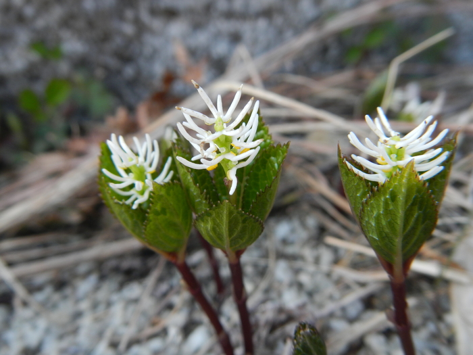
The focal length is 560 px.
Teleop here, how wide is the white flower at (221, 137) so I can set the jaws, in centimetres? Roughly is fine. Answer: approx. 2 cm
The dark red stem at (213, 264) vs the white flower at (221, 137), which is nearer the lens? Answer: the white flower
